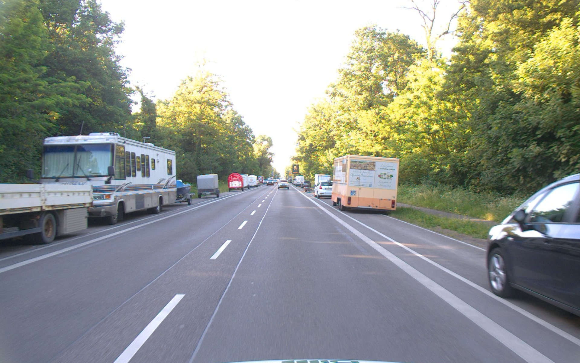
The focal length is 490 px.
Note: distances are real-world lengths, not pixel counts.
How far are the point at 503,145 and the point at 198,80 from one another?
57732mm

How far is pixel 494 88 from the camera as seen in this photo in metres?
21.4

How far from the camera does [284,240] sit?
12.4m

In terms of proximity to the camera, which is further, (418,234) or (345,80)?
(345,80)

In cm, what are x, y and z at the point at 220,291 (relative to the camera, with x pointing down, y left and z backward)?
(147, 102, -668)

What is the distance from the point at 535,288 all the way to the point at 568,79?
13158 millimetres

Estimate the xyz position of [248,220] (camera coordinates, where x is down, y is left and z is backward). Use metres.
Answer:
(1.48, 1.71, -17.84)

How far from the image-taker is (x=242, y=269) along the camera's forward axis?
329 inches

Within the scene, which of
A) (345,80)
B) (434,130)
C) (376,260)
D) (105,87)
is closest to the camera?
(376,260)

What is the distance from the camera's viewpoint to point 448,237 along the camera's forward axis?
45.2 feet

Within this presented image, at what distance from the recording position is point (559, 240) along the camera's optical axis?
5314mm

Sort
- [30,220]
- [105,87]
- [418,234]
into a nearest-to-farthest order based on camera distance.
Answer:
[30,220] < [418,234] < [105,87]

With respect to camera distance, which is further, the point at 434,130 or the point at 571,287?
the point at 434,130

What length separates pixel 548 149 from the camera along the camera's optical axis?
18.1m

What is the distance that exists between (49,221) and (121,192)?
538 cm

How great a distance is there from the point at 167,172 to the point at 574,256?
22179 millimetres

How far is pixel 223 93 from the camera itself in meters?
74.3

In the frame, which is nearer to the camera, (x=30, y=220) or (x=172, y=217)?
(x=30, y=220)

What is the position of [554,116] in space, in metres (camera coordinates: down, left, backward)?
(-2.06, -9.06, -17.02)

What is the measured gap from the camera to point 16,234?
35.0ft

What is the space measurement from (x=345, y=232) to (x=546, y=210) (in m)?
8.58

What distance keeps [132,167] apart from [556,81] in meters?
15.7

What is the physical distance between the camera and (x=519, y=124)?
19.2 metres
